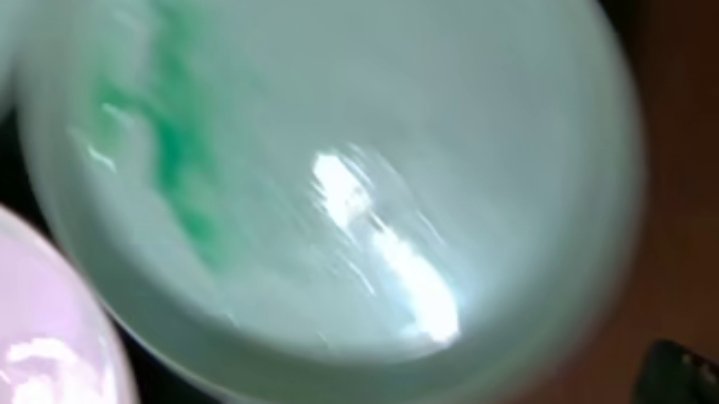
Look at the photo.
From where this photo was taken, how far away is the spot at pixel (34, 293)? 25.3 cm
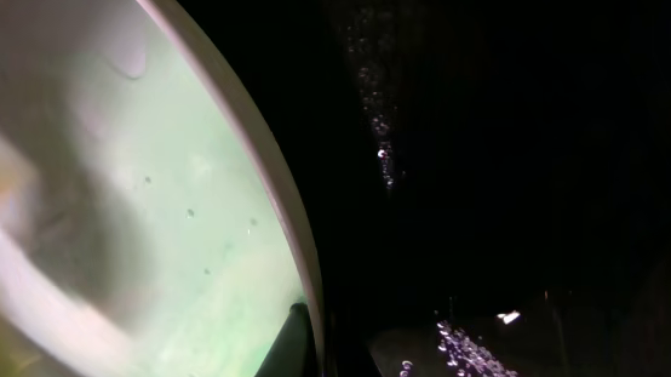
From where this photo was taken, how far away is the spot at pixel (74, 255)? 13.7 cm
